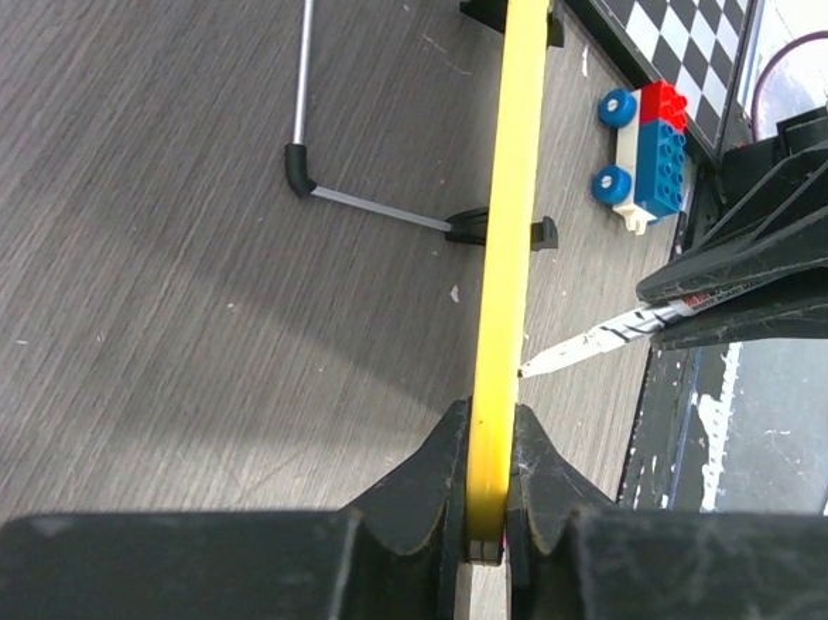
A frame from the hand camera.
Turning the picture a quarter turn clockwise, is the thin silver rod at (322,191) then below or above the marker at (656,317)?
above
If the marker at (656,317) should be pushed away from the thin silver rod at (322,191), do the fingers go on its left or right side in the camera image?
left
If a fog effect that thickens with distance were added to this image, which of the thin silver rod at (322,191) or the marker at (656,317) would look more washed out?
the thin silver rod
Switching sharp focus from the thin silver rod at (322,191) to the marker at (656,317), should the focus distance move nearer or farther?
nearer
